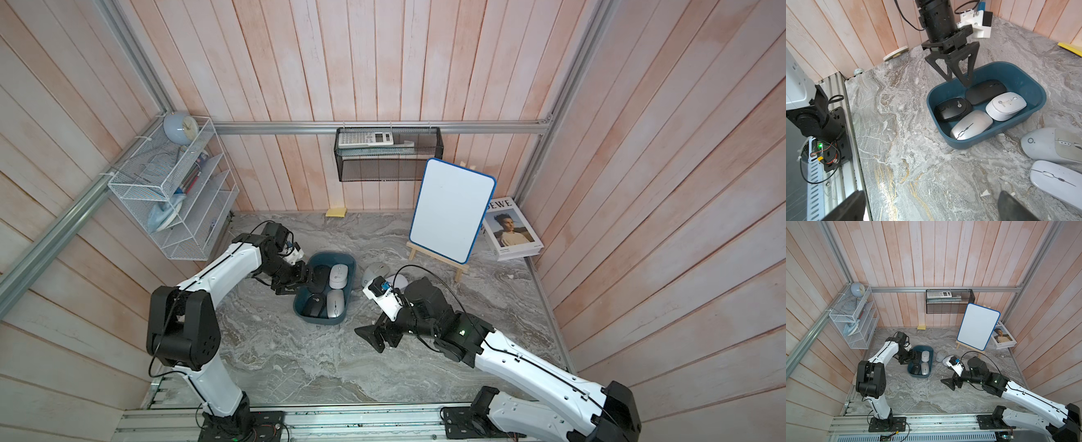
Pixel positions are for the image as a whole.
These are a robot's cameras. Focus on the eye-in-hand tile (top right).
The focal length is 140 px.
Query: How far are you from the flat white mouse @ column 1070, row 188? Measure from the fingertips. Use a full sentence.
Result: The gap between the jaw tips and the flat white mouse @ column 1070, row 188 is about 11.2 inches.
Query: Robot self-check: advance 7 inches in gripper direction; still short of the flat black mouse @ column 986, row 91? True or false?
Result: True.
Query: left or right for the flat black mouse @ column 986, row 91
Use a full sentence.
Result: Horizontally, the flat black mouse @ column 986, row 91 is offset from the gripper to the right.
Query: Which way is the rounded black mouse @ column 952, row 109 from the fingertips, left or right, and how far? Use a full sentence.
Result: Compared with the fingertips, the rounded black mouse @ column 952, row 109 sits off to the side by 2.0 inches to the right.
Query: Give the distance from the end effector fingertips to the dark teal-blue plastic storage box @ column 975, row 141. Use a full sentence.
Result: The dark teal-blue plastic storage box @ column 975, row 141 lies roughly 8.9 inches from the fingertips.
Query: Q: how far are the fingertips from the silver mouse @ column 972, row 124? Use a full sentence.
Result: The distance from the fingertips to the silver mouse @ column 972, row 124 is 10.2 inches.
